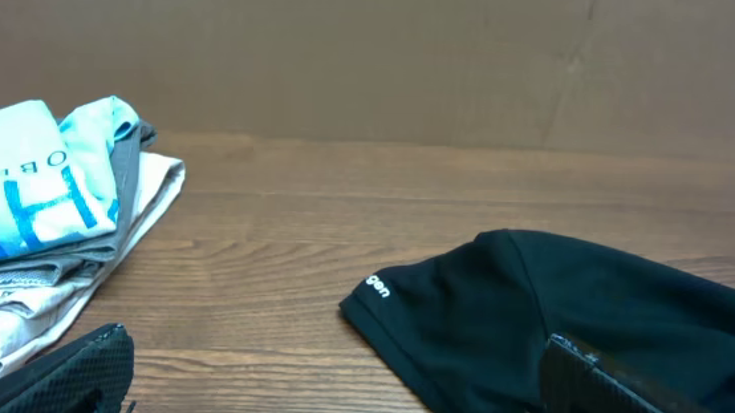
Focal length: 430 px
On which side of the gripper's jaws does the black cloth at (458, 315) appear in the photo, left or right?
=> right
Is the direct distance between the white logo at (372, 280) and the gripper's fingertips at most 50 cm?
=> yes
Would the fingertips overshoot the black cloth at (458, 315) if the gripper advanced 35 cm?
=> yes
